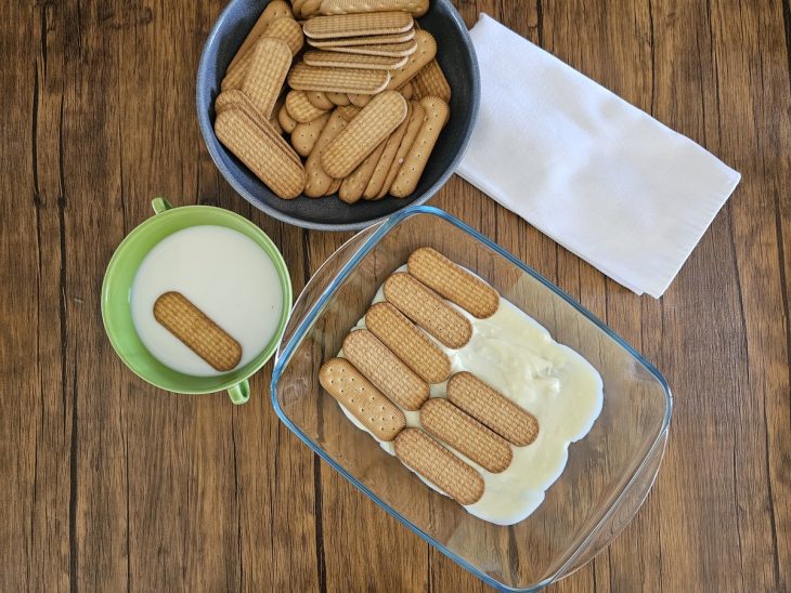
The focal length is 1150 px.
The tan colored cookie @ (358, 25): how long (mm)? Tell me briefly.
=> About 78 millimetres.
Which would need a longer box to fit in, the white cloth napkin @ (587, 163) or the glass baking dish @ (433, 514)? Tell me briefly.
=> The glass baking dish.
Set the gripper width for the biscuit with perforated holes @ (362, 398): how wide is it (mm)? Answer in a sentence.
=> It's about 26 millimetres across.
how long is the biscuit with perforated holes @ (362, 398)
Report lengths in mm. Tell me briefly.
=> Around 73 millimetres long.
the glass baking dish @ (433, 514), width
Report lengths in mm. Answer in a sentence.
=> I'd estimate 202 millimetres.
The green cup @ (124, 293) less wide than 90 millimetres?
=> nope
